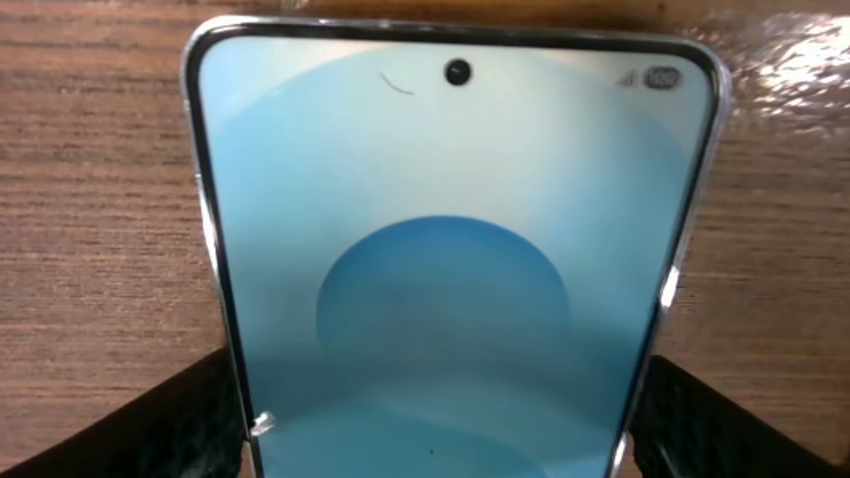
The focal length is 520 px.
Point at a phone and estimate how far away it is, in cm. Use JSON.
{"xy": [452, 168], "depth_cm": 6.8}
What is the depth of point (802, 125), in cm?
8.0
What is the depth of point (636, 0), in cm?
7.0
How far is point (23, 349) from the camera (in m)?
0.093
